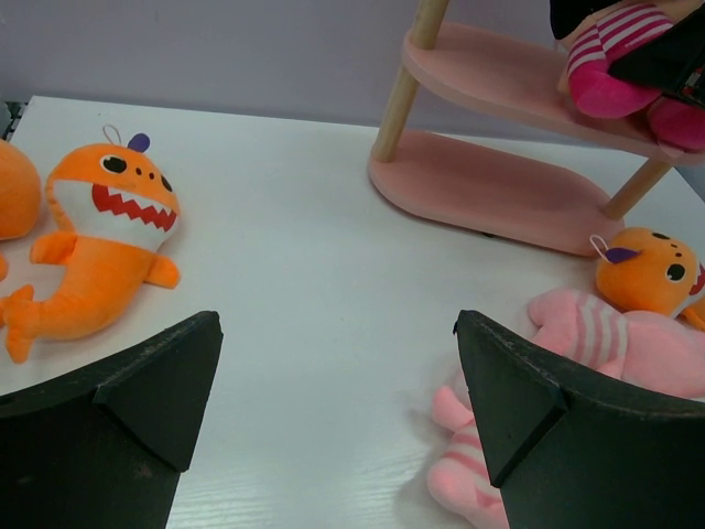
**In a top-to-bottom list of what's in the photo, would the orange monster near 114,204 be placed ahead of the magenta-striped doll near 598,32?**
no

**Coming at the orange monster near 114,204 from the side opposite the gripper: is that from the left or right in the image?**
left

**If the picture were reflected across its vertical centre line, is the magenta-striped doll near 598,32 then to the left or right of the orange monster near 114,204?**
left

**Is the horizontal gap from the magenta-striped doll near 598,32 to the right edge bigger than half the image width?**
no

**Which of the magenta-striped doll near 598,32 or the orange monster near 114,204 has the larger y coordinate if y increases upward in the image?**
the magenta-striped doll

